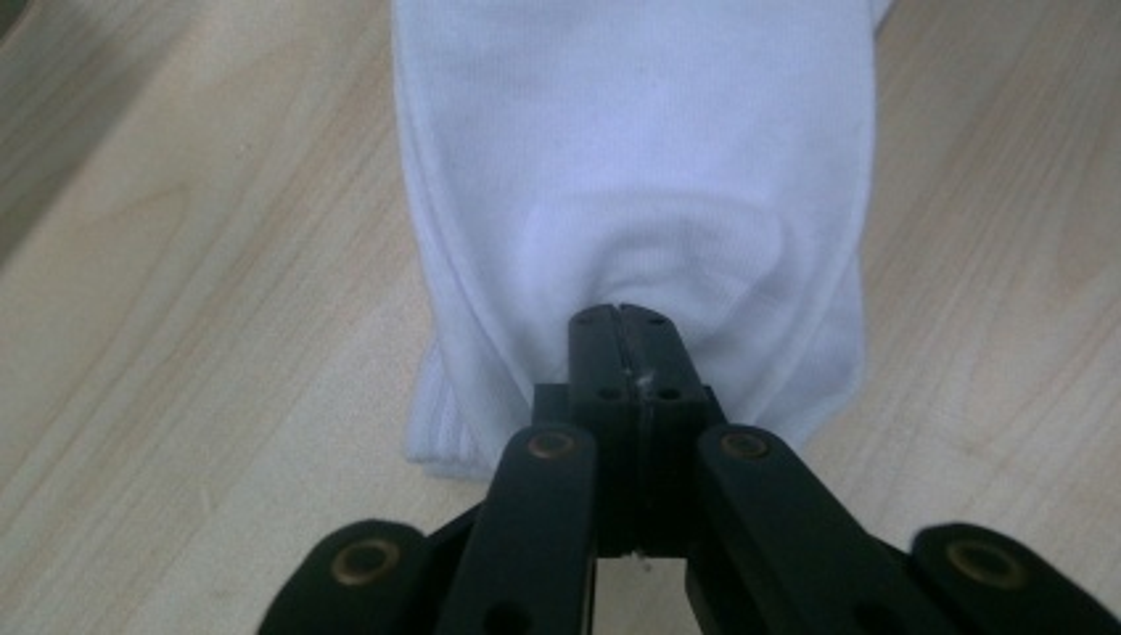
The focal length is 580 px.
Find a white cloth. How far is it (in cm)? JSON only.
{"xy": [635, 136], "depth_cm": 11.5}
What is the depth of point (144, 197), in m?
0.122
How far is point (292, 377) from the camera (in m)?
0.119
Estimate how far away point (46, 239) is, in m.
0.120
